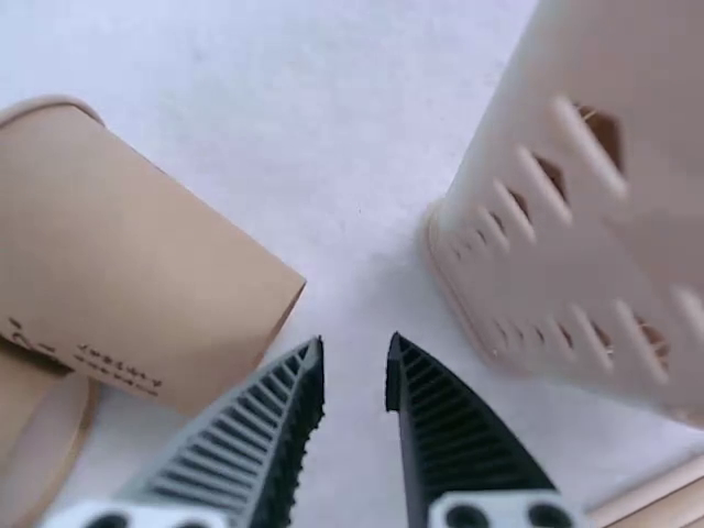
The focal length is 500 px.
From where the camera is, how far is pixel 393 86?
0.18 m

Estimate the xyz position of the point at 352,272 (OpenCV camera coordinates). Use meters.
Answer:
(0.004, 0.005, 0.178)

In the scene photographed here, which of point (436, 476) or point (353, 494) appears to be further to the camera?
point (353, 494)

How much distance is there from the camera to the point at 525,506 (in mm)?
77

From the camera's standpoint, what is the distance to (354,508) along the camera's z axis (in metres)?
0.17

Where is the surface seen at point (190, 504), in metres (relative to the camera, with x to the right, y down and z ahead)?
(-0.024, 0.040, 0.081)

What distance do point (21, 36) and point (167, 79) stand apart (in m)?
0.06

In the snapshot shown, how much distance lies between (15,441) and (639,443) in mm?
192

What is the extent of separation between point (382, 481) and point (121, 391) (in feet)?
0.32

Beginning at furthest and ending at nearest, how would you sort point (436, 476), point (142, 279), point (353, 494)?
point (353, 494) → point (142, 279) → point (436, 476)

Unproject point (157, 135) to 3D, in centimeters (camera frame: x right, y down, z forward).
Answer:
(-6.7, -4.5, 18.3)

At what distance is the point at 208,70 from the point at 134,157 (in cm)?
6.4

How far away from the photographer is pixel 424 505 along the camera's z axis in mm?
82

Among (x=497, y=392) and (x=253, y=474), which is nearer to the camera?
(x=253, y=474)

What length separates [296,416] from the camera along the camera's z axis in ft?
0.35

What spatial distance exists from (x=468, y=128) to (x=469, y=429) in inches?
4.64

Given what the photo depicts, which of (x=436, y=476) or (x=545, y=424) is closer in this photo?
(x=436, y=476)

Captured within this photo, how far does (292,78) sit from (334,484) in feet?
0.48

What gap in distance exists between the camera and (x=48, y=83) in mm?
185

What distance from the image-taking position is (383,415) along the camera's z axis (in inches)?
6.84

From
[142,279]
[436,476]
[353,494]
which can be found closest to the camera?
[436,476]

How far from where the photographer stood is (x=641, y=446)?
17.2cm

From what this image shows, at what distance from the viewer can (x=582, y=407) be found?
0.17 metres
